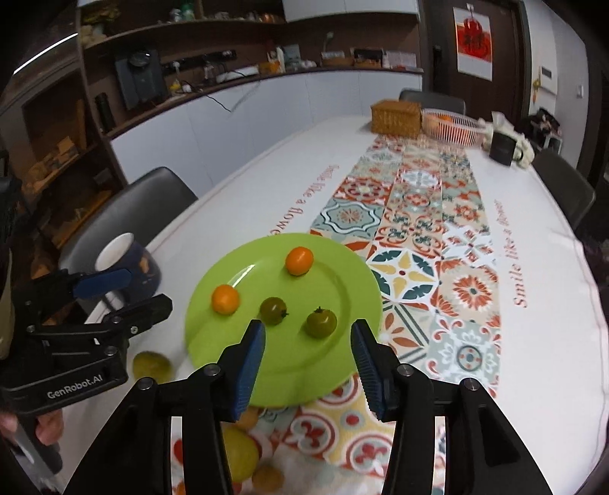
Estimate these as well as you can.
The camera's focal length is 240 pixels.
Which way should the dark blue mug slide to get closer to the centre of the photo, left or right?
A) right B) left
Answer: A) right
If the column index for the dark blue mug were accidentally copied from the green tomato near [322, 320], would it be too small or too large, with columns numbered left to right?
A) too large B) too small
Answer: A) too large
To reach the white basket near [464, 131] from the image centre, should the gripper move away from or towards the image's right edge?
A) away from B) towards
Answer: B) towards
